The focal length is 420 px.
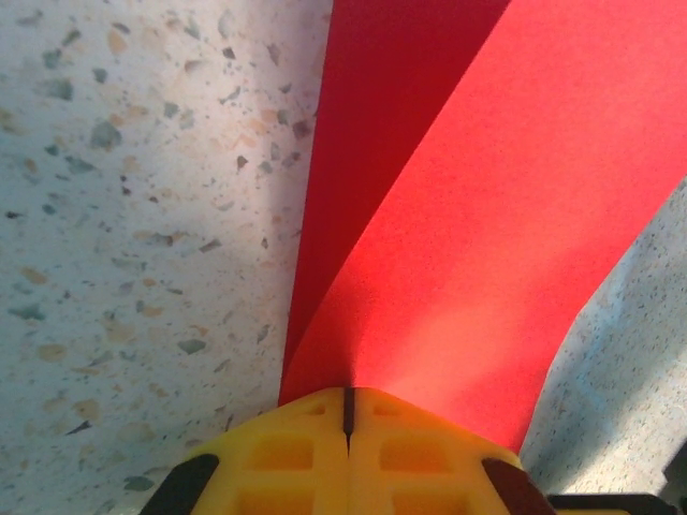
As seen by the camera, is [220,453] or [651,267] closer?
[220,453]

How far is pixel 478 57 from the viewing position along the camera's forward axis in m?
0.071

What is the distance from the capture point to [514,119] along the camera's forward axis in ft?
0.274

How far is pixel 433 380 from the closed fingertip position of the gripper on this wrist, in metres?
0.024

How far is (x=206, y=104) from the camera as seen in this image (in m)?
0.061

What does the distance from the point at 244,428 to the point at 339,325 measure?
0.99 inches

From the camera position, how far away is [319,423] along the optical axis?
0.237ft

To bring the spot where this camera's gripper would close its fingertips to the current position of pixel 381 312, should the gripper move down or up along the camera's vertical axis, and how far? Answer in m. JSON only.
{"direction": "up", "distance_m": 0.023}

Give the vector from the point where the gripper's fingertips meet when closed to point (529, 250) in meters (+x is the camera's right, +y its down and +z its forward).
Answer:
(0.046, -0.036, 0.013)

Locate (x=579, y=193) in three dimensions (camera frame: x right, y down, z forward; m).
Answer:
(0.061, -0.016, 0.107)

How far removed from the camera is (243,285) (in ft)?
0.237

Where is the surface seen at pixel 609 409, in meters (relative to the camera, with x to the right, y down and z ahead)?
(0.123, 0.071, 0.192)

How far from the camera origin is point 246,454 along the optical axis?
64mm

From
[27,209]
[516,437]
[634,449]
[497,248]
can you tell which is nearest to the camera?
[27,209]

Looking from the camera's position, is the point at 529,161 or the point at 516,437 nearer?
the point at 529,161

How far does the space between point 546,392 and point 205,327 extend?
0.429 ft

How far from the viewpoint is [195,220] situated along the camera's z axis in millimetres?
65

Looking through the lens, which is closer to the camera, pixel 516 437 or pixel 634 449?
pixel 516 437

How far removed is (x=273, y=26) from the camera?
0.062m

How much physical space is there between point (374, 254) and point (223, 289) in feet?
0.092

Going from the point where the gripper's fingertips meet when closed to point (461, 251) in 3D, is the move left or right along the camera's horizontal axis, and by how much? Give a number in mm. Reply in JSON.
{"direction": "right", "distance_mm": 25}

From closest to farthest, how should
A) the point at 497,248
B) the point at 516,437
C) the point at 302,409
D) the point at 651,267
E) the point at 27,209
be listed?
the point at 27,209
the point at 302,409
the point at 497,248
the point at 516,437
the point at 651,267

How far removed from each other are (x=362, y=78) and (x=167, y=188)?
3.4cm

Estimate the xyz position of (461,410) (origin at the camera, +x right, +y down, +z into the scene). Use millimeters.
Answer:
(33, 43, 117)

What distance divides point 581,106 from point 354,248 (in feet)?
0.202

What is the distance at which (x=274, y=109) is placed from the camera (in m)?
0.066

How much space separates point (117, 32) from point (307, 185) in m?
0.034
